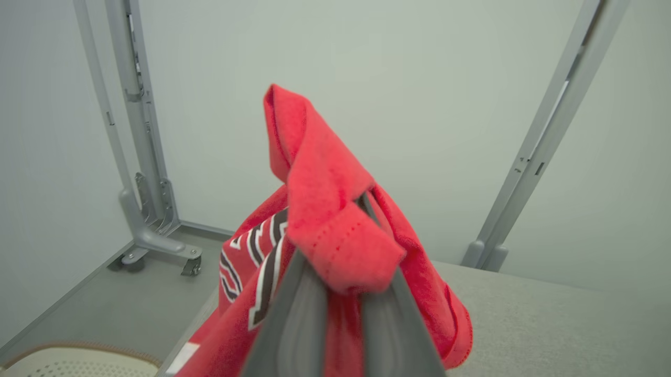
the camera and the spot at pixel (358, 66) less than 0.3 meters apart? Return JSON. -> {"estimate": false}
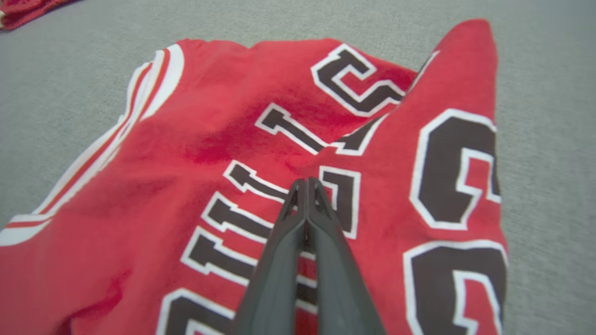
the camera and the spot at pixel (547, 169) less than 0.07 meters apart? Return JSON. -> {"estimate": false}
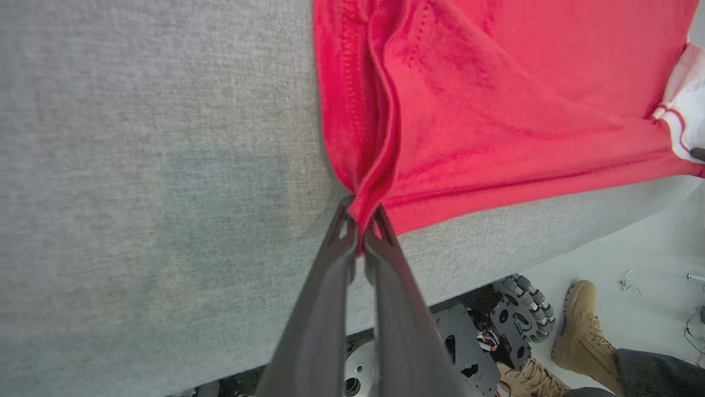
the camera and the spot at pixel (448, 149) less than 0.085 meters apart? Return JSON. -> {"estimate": false}
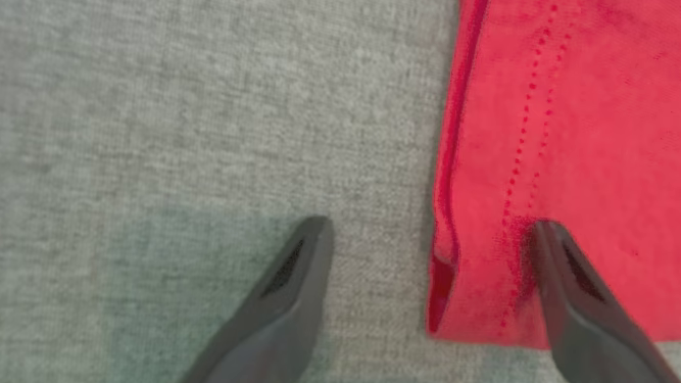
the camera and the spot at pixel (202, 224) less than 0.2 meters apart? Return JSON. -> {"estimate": true}
